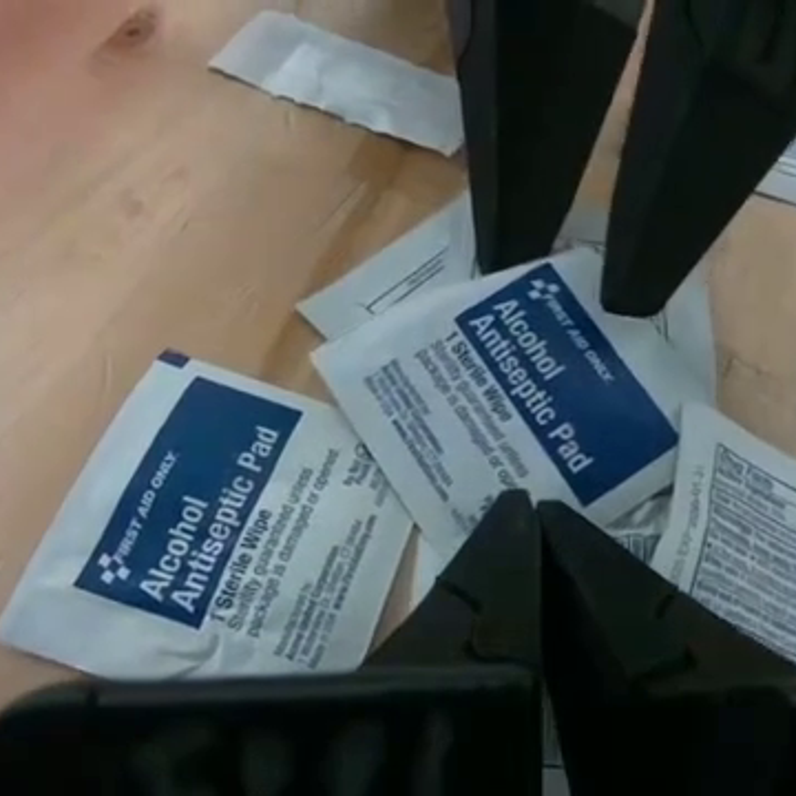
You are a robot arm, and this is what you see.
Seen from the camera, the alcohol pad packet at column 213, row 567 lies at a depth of 10.5 centimetres.
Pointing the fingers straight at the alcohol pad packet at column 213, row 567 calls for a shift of 4.9 centimetres to the left and 0.3 centimetres down.
